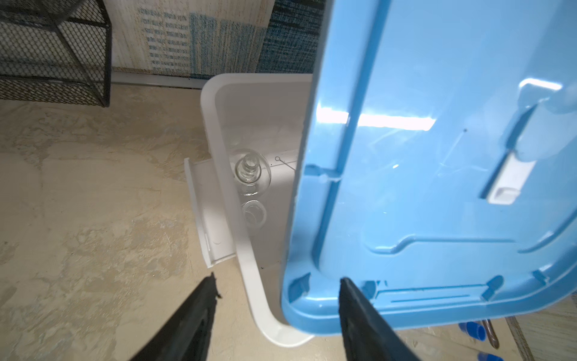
End effector frame, image vertical: up or down toward the white tub located at (x=215, y=131)? up
How far does the white tub located at (x=215, y=131) sit to either side of the jaws, in metres? Roughly is fine. 0.05 meters left
How far forward along the approach axis does the white tub located at (x=215, y=131) sit relative to the gripper's fingertips, in metres? Roughly is fine. 0.12 meters
